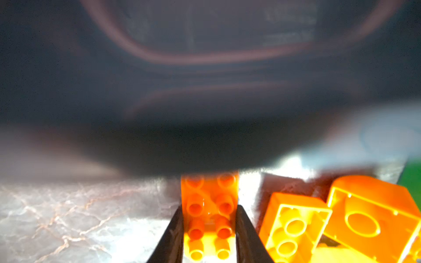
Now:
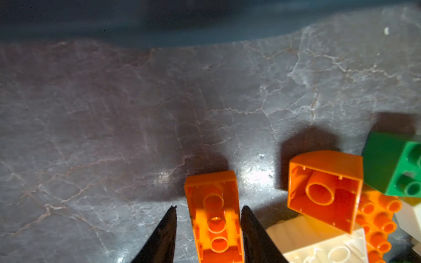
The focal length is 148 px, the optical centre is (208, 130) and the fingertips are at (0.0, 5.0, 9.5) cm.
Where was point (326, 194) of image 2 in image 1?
[370, 225]
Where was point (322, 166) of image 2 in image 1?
[370, 196]
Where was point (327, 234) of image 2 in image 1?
out of view
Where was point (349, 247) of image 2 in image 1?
out of view
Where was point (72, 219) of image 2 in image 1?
[92, 249]
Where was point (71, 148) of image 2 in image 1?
[91, 180]
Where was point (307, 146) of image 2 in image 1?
[344, 171]
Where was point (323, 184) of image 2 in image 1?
[368, 215]
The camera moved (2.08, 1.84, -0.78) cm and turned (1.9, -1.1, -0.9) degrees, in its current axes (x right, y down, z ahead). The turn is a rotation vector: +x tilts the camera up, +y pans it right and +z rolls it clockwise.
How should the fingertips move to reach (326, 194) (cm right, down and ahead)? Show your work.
Match in image 1: (370, 225)
Lens distortion: small
Corrected for the turn = (370, 225) rotated by (-1.9, 1.1, 0.9) degrees = (379, 237)
Shift in x = 379 - 326 = 53 px
Pixels from centre = 379 - 208 = 171 px
Depth = (focal length * move right - pixels from centre * move ahead) / shift = (148 * 2.08 - 171 * (-0.78)) / 53 = (307.84 - (-133.38)) / 53 = 441.22 / 53 = 8.3 cm
Right of the camera: about 6.6 cm
Down from the camera: about 3.4 cm
Offset = (right, down, depth) - fingertips = (6.6, 3.4, 8.3) - (0.0, 5.0, 9.5) = (6.6, -1.6, -1.2) cm
Would closing now pinch that exact spot? no
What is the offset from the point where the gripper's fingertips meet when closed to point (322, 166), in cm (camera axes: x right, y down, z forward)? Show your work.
Match in image 1: (370, 196)
Lens distortion: small
Corrected for the turn = (370, 196) rotated by (-1.9, 1.1, 0.9) degrees = (378, 206)
Shift in x = 378 - 322 = 56 px
Pixels from centre = 378 - 208 = 170 px
Depth = (focal length * move right - pixels from centre * move ahead) / shift = (148 * 2.08 - 170 * (-0.78)) / 56 = (307.84 - (-132.6)) / 56 = 440.44 / 56 = 7.9 cm
Right of the camera = (x - centre x) * depth / focal length = (322 - 208) * 7.9 / 148 = 6.1 cm
Down from the camera = (y - centre y) * depth / focal length = (166 - 130) * 7.9 / 148 = 1.9 cm
Offset = (right, down, depth) - fingertips = (6.1, 1.9, 7.9) - (0.0, 5.0, 9.5) = (6.1, -3.1, -1.6) cm
Would closing now pinch that exact spot? no
